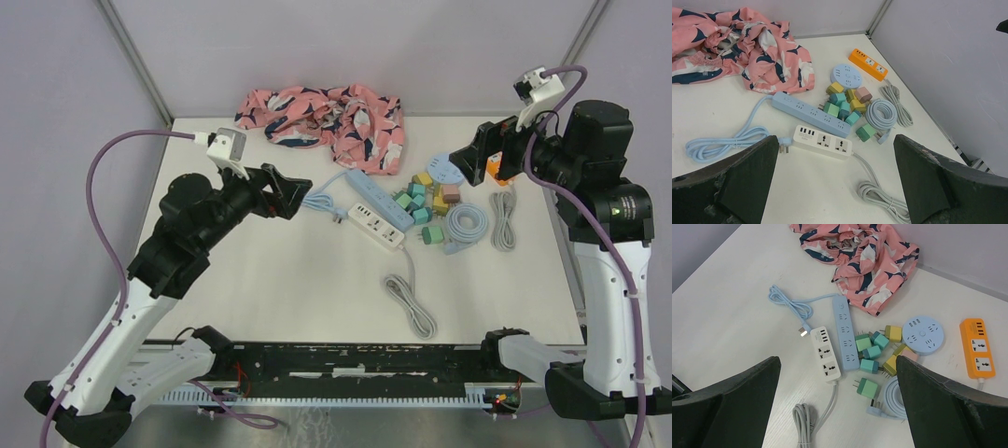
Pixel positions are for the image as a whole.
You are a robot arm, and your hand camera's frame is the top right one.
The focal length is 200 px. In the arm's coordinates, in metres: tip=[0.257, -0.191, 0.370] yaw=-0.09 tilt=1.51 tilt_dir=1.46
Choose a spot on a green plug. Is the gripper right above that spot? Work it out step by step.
Green plug: at (831, 109)
Going straight down, the gripper lands at: (779, 214)
Error right in the picture ≈ 0.100 m
Error up in the picture ≈ 0.280 m
Picture right, in the arm's axes = (cos(yaw), sin(yaw)) = (cos(-0.09), sin(-0.09)) = (0.996, -0.090)
Picture up, in the arm's axes = (-sin(yaw), cos(yaw)) = (0.090, 0.996)
Move = error right · picture right + error up · picture up = 0.100 · (0.996, -0.090) + 0.280 · (0.090, 0.996) = (0.125, 0.270) m
Goal = tip + move = (0.257, -0.191) + (0.125, 0.270) = (0.382, 0.079) m
Distance to move = √(0.125² + 0.270²) = 0.298 m
Lined up (within 0.02 m)? 0.298 ≥ 0.02, so no
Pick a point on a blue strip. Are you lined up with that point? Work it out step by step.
Blue strip: at (812, 114)
Going straight down, the gripper lands at: (779, 214)
Error right in the picture ≈ 0.044 m
Error up in the picture ≈ 0.244 m
Picture right, in the arm's axes = (cos(yaw), sin(yaw)) = (cos(-0.09), sin(-0.09)) = (0.996, -0.090)
Picture up, in the arm's axes = (-sin(yaw), cos(yaw)) = (0.090, 0.996)
Move = error right · picture right + error up · picture up = 0.044 · (0.996, -0.090) + 0.244 · (0.090, 0.996) = (0.066, 0.239) m
Goal = tip + move = (0.257, -0.191) + (0.066, 0.239) = (0.323, 0.048) m
Distance to move = √(0.066² + 0.239²) = 0.248 m
Lined up (within 0.02 m)? 0.248 ≥ 0.02, so no
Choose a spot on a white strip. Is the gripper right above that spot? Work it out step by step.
White strip: at (822, 141)
Going straight down, the gripper lands at: (779, 214)
Error right in the picture ≈ 0.080 m
Error up in the picture ≈ 0.172 m
Picture right, in the arm's axes = (cos(yaw), sin(yaw)) = (cos(-0.09), sin(-0.09)) = (0.996, -0.090)
Picture up, in the arm's axes = (-sin(yaw), cos(yaw)) = (0.090, 0.996)
Move = error right · picture right + error up · picture up = 0.080 · (0.996, -0.090) + 0.172 · (0.090, 0.996) = (0.095, 0.164) m
Goal = tip + move = (0.257, -0.191) + (0.095, 0.164) = (0.352, -0.027) m
Distance to move = √(0.095² + 0.164²) = 0.190 m
Lined up (within 0.02 m)? 0.190 ≥ 0.02, so no
